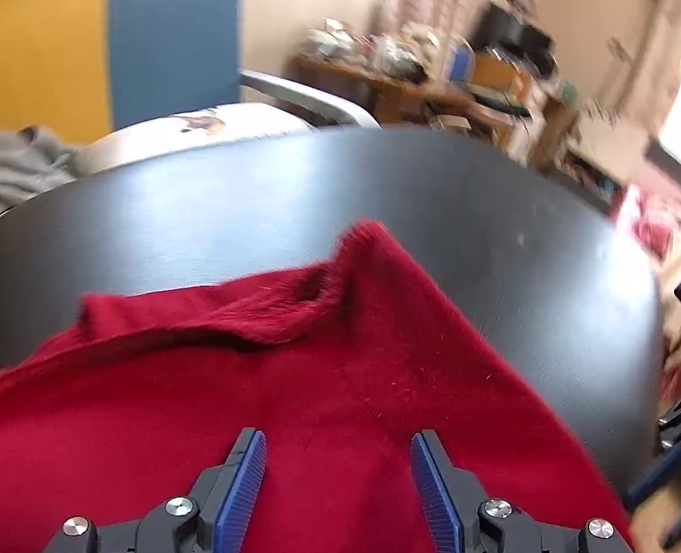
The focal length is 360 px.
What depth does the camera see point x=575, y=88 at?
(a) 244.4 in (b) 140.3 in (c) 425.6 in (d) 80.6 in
d

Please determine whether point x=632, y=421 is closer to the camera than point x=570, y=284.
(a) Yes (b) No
a

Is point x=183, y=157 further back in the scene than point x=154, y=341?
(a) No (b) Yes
b

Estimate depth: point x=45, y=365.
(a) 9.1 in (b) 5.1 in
b

